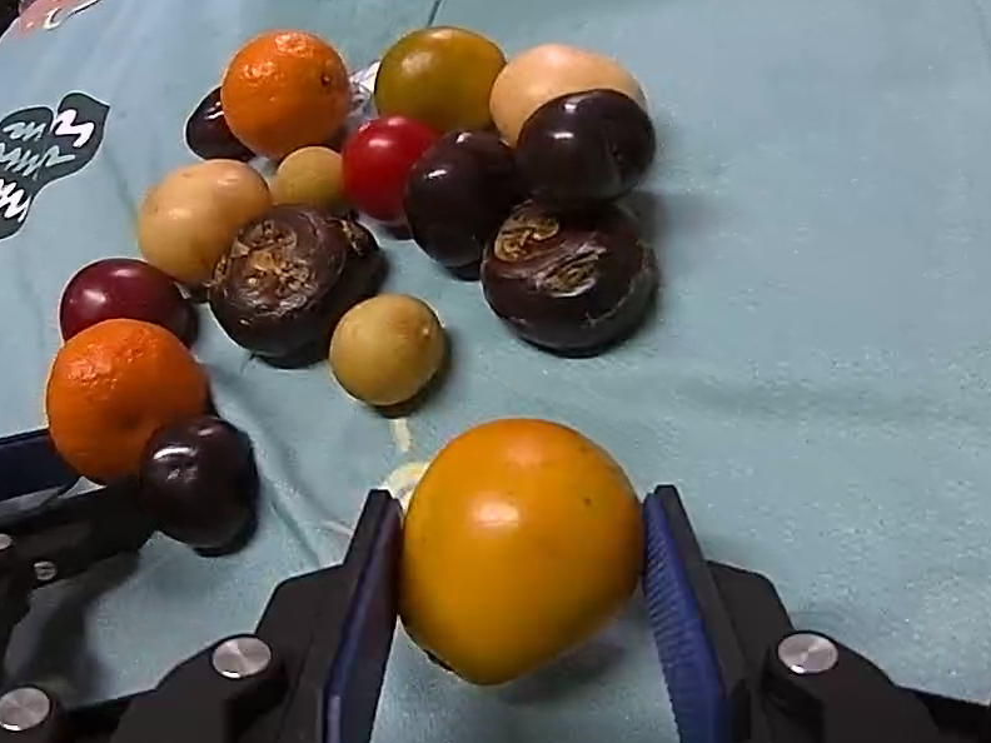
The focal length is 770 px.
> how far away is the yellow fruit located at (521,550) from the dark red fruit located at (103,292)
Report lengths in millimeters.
Around 160 mm.
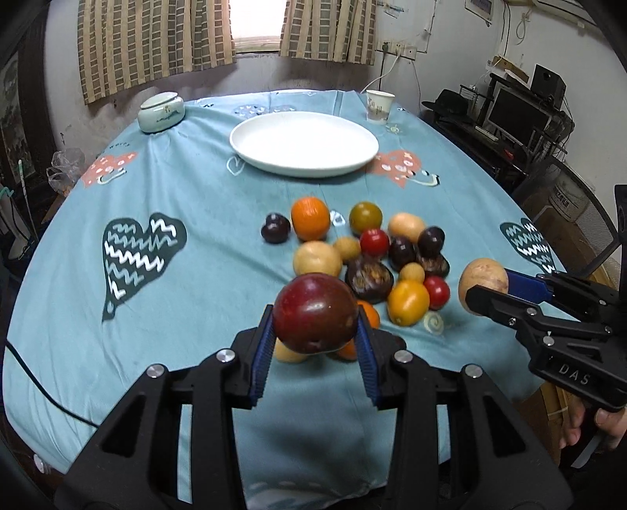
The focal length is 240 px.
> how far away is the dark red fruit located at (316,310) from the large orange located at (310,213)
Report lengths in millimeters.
Around 156 mm.
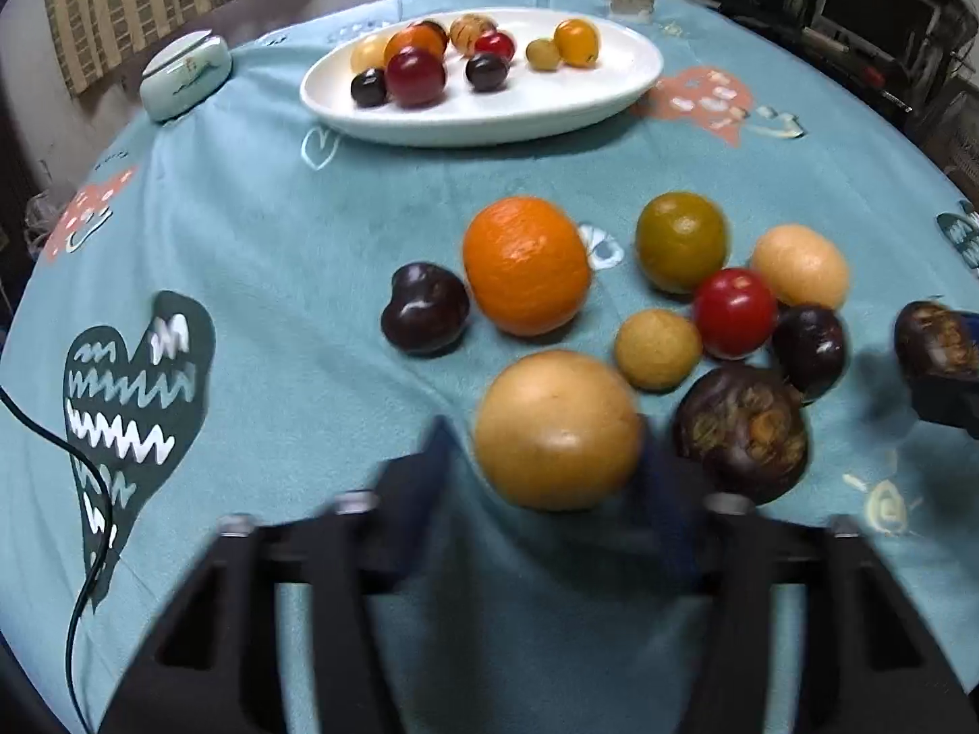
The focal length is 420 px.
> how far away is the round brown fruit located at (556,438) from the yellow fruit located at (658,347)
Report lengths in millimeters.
Around 47 mm.
